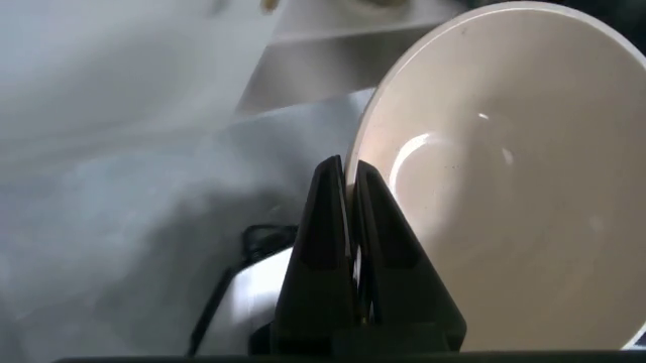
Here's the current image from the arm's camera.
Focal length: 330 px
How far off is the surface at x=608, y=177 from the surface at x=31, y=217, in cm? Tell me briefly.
The distance of the surface at x=31, y=217 from the surface at x=608, y=177 is about 79 cm.
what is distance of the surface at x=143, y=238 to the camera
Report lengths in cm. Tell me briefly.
The distance from the camera to the surface at x=143, y=238 is 66 cm.
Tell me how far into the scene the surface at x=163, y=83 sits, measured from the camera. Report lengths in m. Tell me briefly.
Along the camera's viewing axis, the surface at x=163, y=83 is 0.34 m out.
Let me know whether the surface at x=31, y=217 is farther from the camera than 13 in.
Yes.
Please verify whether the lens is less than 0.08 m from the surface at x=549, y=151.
No.
